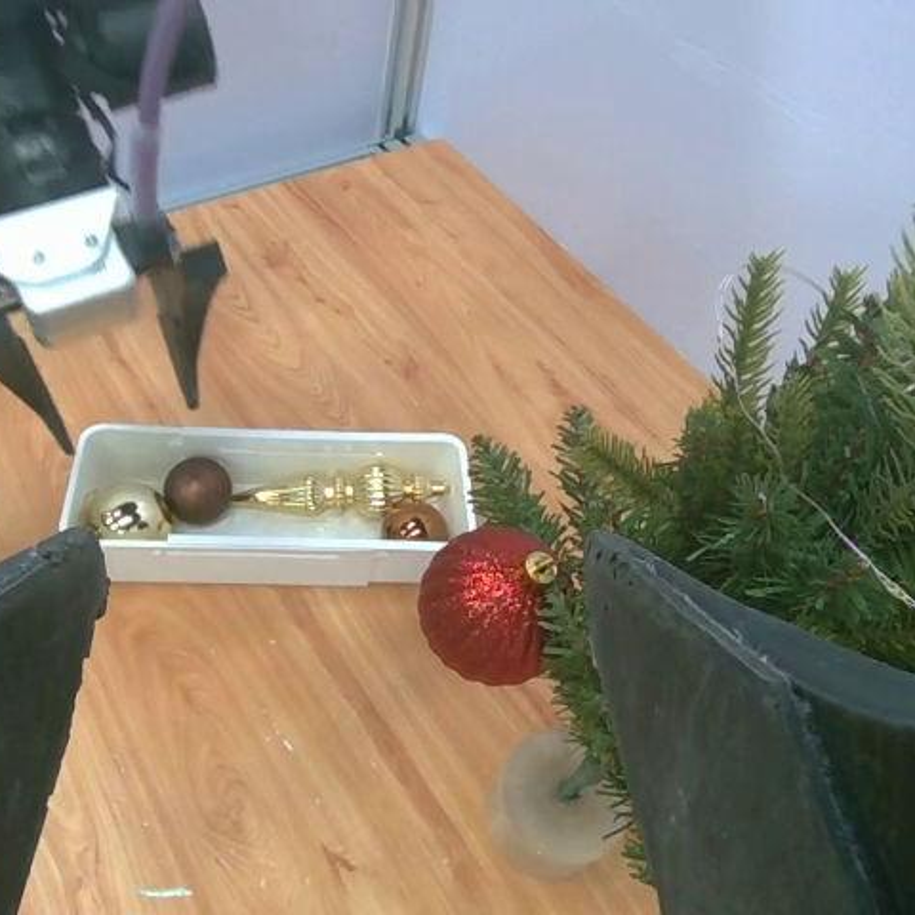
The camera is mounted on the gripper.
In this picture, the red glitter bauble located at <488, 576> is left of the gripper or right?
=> right
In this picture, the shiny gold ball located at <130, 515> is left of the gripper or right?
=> left
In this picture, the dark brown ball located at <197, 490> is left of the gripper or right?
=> left
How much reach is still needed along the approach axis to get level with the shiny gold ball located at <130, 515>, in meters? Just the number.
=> 0.237
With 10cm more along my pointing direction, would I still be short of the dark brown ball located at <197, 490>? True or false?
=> true
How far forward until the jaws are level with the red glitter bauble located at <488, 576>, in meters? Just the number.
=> 0.066
